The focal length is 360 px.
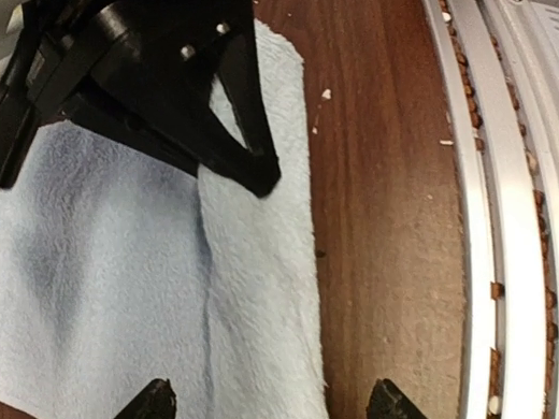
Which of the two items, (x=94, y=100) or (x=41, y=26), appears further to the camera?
(x=94, y=100)

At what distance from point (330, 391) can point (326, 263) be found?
0.181 ft

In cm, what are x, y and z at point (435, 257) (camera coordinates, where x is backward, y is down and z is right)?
(-15.0, 2.1, 7.0)

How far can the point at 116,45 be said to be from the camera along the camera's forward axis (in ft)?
0.25

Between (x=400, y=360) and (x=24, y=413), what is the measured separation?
196 millimetres

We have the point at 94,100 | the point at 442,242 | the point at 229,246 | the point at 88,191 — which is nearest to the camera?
the point at 94,100

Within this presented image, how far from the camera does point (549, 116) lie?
0.17 m

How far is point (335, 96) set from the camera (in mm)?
189

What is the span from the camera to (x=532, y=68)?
17.8 centimetres

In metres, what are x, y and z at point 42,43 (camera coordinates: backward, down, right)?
(-0.083, -0.049, -0.069)

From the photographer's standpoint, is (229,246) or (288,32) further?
(288,32)

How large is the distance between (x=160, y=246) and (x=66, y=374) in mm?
83

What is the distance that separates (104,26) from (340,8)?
191mm

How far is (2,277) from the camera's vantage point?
0.17m

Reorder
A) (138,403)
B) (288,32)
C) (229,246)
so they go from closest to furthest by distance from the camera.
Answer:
(138,403)
(229,246)
(288,32)

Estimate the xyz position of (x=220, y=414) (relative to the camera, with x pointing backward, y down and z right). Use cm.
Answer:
(-12.2, 7.8, -2.2)

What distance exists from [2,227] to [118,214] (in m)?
0.09

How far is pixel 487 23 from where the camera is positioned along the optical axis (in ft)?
0.66

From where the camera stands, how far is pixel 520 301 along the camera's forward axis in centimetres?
13.5

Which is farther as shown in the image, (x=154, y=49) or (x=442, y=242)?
(x=442, y=242)

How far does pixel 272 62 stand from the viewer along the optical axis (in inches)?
6.20

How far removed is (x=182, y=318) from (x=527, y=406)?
0.16 m

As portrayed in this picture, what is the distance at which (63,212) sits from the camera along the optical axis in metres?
0.18
